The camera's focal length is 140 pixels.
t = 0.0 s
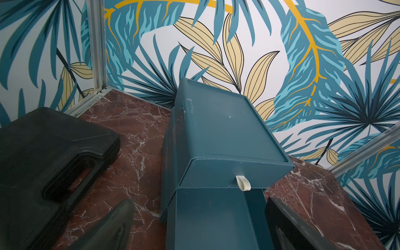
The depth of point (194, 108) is 25.1 centimetres.
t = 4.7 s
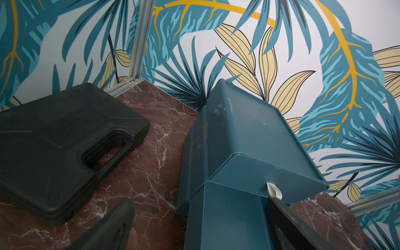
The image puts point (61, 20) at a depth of 28.0 centimetres.
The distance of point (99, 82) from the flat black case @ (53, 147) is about 30.6 centimetres.
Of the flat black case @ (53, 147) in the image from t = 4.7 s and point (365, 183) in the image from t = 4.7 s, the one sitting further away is point (365, 183) in the image from t = 4.7 s.
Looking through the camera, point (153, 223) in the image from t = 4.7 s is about 27.5 centimetres away.
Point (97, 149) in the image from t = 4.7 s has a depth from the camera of 27.1 centimetres.
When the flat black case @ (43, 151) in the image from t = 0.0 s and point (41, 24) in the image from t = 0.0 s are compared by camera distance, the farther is point (41, 24) in the image from t = 0.0 s.
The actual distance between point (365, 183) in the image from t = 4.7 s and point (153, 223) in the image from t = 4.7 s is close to 91.4 centimetres.
